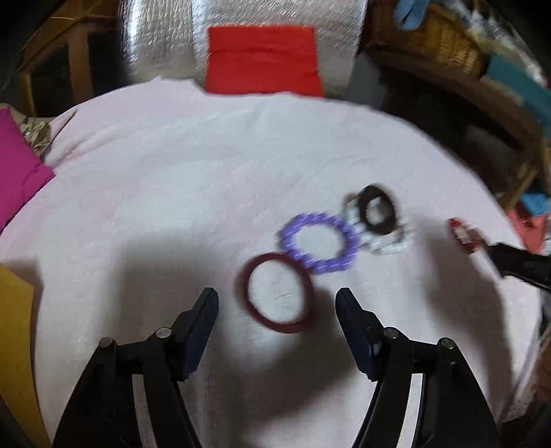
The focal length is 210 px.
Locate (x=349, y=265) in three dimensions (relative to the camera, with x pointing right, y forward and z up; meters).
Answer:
(0.053, 0.142, -0.020)

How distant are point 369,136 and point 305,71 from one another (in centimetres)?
45.5

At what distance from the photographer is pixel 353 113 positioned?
436 mm

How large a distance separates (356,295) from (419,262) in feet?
0.245

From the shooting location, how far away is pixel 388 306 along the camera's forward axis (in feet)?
0.408

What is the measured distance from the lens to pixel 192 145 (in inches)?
9.64

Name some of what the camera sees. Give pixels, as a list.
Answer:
- wicker basket (430, 38)
- untouched maroon ring (277, 293)

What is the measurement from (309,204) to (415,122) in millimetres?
973

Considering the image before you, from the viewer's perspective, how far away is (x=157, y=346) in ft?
0.211

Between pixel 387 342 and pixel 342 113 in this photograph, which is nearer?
pixel 387 342

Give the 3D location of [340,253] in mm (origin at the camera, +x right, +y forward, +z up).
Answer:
(48, 150, -12)

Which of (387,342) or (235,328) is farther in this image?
(235,328)

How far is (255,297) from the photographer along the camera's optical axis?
0.413 ft

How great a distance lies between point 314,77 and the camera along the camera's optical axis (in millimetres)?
571

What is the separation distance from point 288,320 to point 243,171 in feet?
0.492

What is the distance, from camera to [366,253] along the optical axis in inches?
5.98

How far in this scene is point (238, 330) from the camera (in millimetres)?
112
